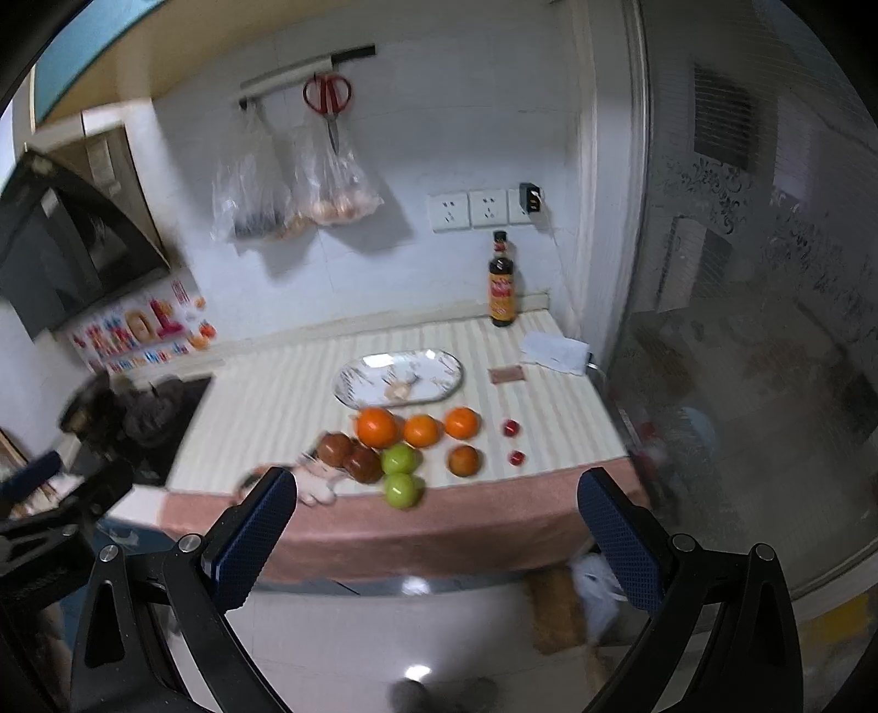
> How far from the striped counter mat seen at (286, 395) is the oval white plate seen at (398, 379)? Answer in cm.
About 28.5cm
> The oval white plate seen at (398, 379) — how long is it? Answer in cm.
About 29.2cm
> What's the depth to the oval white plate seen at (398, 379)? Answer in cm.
About 75.5cm
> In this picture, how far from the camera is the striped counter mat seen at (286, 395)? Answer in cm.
About 77.2cm
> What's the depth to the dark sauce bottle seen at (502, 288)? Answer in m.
About 0.780m
